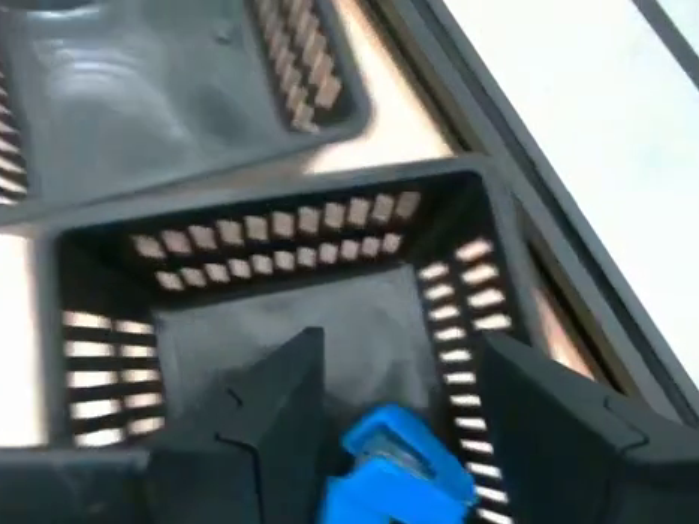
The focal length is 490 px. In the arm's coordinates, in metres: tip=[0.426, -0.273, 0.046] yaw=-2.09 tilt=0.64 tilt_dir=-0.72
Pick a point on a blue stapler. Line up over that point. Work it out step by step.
Blue stapler: pixel (392, 458)
Spot straight below the gripper: (367, 367)
Error right in the picture ≈ 0.003 m
Error up in the picture ≈ -0.026 m
Picture right, in the arm's axes = (cos(yaw), sin(yaw)) = (cos(-2.09), sin(-2.09)) = (-0.496, -0.868)
Picture up, in the arm's axes = (-sin(yaw), cos(yaw)) = (0.868, -0.496)
Move = error right × picture right + error up × picture up = 0.003 × (-0.496, -0.868) + (-0.026) × (0.868, -0.496) = (-0.024, 0.010) m
New position = tip + move = (0.426, -0.273) + (-0.024, 0.010) = (0.402, -0.263) m
Distance to move = √((-0.024)² + 0.010²) = 0.026 m
Already lined up (within 0.02 m)? 0.026 ≥ 0.02, so no
